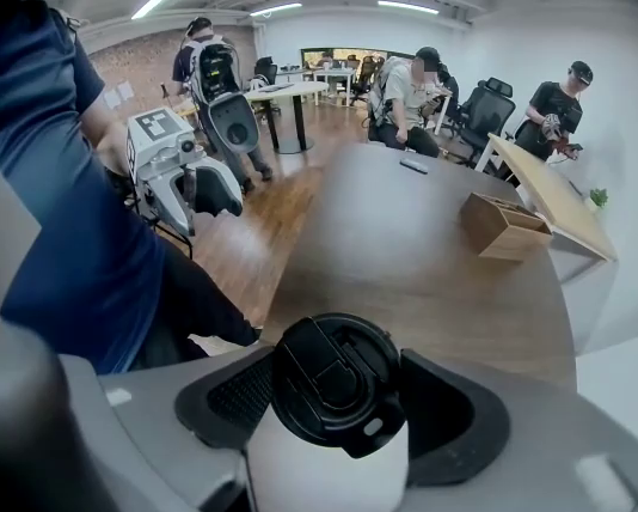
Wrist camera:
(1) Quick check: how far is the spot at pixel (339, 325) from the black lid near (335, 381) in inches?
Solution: approximately 1.4 inches
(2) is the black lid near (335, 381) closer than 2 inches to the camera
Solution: nope
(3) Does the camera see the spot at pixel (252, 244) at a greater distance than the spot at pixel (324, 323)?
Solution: yep
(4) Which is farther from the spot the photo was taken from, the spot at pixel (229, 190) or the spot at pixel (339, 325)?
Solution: the spot at pixel (229, 190)
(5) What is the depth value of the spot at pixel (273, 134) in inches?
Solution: approximately 79.8 inches
